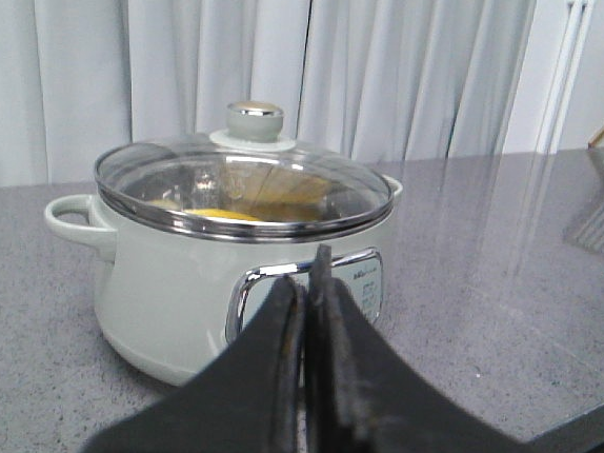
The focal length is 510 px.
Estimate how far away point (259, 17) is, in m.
0.83
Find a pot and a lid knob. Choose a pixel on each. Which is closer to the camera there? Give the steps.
Pot: at (199, 218), depth ≈ 32.8 cm
Lid knob: at (255, 121), depth ≈ 40.9 cm
Comparison: 32.8 < 40.9
Closer: pot
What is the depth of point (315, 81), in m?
0.92
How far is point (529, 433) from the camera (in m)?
0.38
